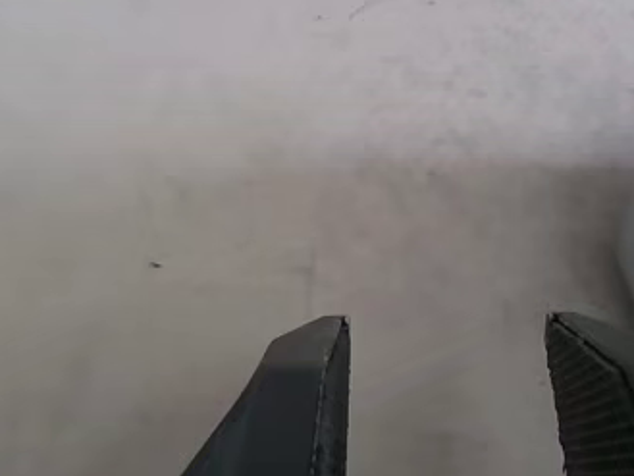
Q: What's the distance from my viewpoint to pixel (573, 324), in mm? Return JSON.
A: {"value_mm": 104}
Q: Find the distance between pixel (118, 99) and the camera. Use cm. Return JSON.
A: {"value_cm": 16.9}
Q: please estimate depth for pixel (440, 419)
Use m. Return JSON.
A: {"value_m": 0.112}
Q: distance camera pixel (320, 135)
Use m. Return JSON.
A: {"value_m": 0.164}
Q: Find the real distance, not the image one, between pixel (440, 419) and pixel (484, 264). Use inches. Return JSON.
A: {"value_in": 1.5}
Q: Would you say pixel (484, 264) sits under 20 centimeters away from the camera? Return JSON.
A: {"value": true}
